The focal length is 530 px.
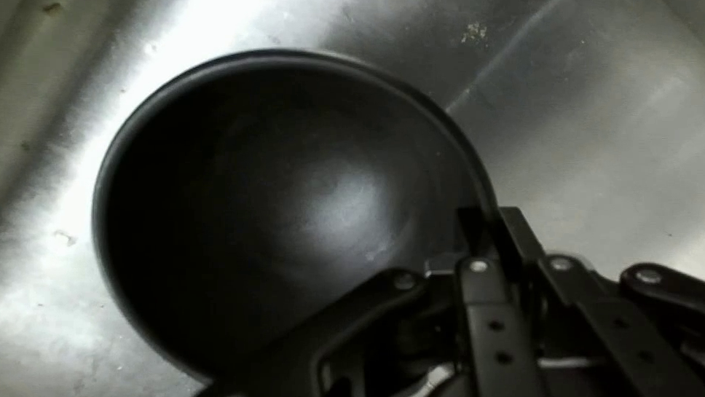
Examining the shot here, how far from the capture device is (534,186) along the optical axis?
0.259m

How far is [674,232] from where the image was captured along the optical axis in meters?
0.264

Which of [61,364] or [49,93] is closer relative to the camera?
[49,93]

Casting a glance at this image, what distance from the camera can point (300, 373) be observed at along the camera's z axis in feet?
0.310

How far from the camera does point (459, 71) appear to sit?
0.774ft

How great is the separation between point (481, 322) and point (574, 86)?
17.5 centimetres

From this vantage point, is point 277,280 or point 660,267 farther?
point 277,280

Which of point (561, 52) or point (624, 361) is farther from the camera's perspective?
point (561, 52)

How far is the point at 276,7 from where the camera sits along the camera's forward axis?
0.229 m

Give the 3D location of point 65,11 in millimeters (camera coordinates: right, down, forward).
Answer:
(-115, -76, 222)

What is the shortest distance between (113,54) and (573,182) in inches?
8.69

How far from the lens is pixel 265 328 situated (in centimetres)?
20.9

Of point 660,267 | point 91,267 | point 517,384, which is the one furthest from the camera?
point 91,267

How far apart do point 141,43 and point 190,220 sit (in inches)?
3.48

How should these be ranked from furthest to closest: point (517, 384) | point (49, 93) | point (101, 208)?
point (49, 93), point (101, 208), point (517, 384)

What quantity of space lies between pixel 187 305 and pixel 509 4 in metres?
0.177

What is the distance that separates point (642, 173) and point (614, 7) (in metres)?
0.083

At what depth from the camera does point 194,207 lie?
20.2cm

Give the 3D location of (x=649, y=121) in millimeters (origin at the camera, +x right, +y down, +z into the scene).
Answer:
(139, -36, 239)

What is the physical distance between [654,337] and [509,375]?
0.091 ft

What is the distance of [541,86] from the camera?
9.29 inches

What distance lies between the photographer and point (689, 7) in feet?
0.697

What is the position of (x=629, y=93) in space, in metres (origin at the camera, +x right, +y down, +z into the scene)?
(0.127, -0.048, 0.233)
